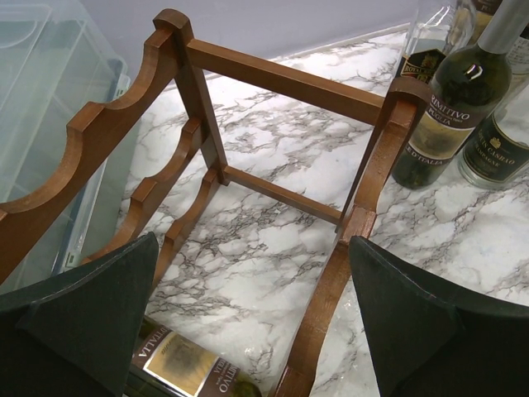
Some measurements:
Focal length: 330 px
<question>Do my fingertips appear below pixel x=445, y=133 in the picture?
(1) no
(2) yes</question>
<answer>(2) yes</answer>
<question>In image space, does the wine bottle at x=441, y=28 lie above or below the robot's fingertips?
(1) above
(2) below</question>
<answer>(1) above</answer>
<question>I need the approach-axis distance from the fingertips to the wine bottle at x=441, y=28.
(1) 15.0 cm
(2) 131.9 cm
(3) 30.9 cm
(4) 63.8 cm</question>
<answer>(3) 30.9 cm</answer>
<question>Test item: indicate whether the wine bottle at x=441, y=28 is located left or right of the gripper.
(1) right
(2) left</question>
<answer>(1) right</answer>
